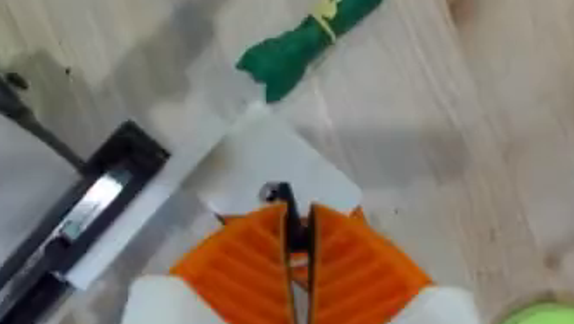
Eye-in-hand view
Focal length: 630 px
The distance between the lens and the pale wooden table at x=471, y=101 is 396 mm.
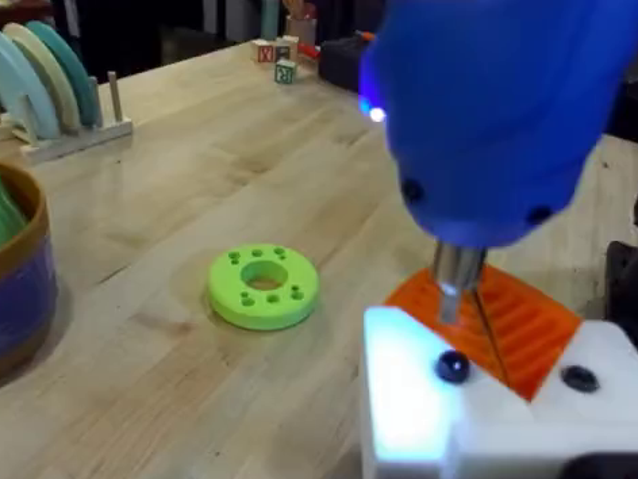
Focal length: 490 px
The distance between the lens and the holder at x=264, y=306 is 371 mm.
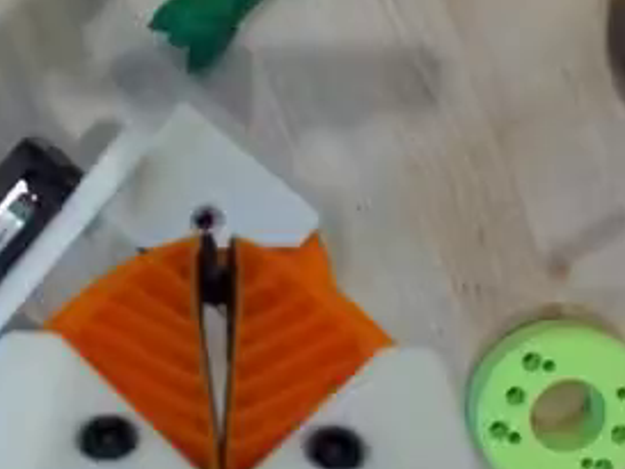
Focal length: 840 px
The distance between the lens and point x=131, y=211 is 228 mm.
